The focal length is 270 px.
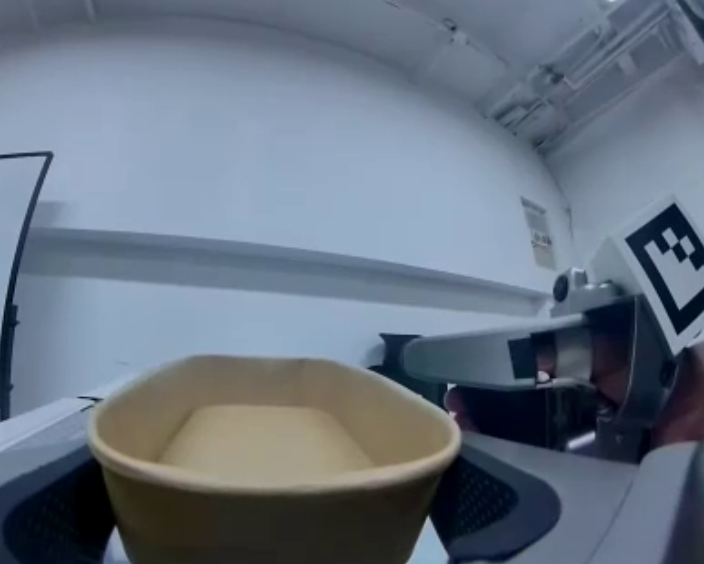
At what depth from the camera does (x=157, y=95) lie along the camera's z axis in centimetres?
97.1

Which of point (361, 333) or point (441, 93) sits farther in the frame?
point (441, 93)

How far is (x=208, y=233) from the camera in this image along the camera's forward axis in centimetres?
93.0

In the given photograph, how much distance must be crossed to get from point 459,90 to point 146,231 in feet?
8.540

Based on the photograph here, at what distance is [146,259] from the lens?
35.93 inches

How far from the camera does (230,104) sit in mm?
1136

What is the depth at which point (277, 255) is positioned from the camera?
1.148 meters

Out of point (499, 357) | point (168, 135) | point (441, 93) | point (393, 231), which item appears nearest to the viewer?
point (499, 357)

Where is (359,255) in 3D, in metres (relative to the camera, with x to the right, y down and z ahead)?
(0.033, -0.115, 1.219)

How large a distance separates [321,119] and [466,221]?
3.322ft

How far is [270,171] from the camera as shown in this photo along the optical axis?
3.705ft

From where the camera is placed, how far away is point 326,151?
4.291 ft

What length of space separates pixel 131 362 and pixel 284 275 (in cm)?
74.0

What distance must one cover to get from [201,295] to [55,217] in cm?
68.0

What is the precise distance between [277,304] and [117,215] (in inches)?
29.42

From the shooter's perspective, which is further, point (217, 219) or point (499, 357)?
point (217, 219)

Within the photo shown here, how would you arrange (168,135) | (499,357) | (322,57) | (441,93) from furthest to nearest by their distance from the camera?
1. (441,93)
2. (322,57)
3. (168,135)
4. (499,357)

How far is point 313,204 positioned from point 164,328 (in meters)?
0.819

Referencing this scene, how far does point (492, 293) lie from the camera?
6.032 ft

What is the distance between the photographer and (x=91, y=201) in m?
0.733

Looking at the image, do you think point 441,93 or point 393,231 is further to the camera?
point 441,93

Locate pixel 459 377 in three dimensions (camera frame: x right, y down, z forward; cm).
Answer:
(5.7, 4.8, 13.8)

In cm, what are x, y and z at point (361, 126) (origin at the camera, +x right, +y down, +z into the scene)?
(8.2, -87.2, 148.2)
